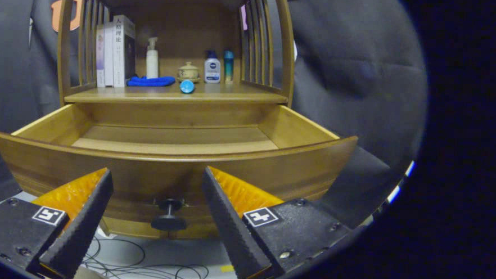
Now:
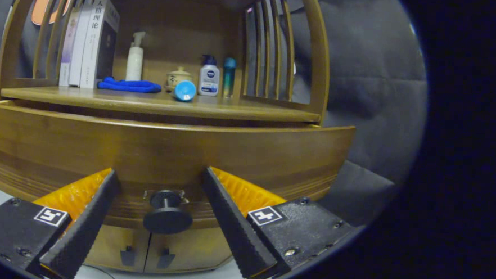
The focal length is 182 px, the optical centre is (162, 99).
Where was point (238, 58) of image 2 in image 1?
[235, 50]
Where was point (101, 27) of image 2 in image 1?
[123, 40]
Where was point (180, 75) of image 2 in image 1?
[188, 70]
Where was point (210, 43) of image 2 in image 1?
[211, 38]
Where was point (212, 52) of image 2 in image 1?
[214, 46]
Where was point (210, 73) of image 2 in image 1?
[212, 65]
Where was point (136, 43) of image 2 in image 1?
[151, 47]
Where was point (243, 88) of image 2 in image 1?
[241, 74]
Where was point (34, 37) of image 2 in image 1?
[57, 43]
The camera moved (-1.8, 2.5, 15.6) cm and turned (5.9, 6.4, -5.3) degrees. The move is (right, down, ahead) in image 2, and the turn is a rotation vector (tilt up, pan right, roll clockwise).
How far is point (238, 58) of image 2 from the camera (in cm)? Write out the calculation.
Match in image 1: (235, 50)
Lens distortion: too large to triangulate
Depth by eye ≈ 55.0 cm
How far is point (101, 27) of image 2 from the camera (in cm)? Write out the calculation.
Match in image 1: (123, 40)
Lens distortion: too large to triangulate
Depth by eye ≈ 39.1 cm
